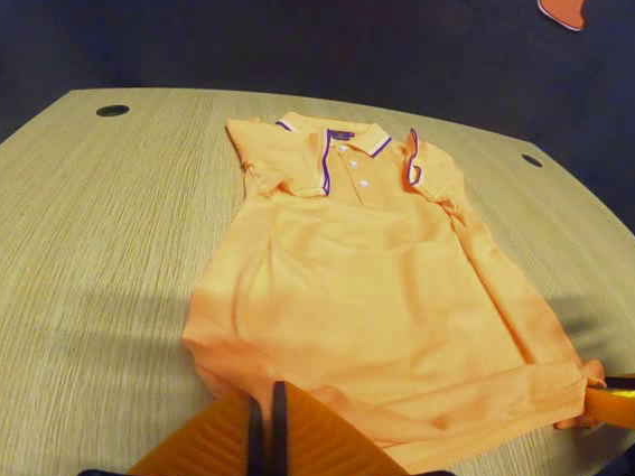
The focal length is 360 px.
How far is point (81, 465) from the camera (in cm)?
14.0
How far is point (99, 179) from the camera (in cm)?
34.8
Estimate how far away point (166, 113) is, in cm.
50.2
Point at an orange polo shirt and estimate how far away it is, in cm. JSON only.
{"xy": [363, 300], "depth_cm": 26.0}
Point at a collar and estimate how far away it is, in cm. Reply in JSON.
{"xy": [363, 134], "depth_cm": 48.8}
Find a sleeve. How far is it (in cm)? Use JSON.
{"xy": [283, 155], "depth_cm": 41.2}
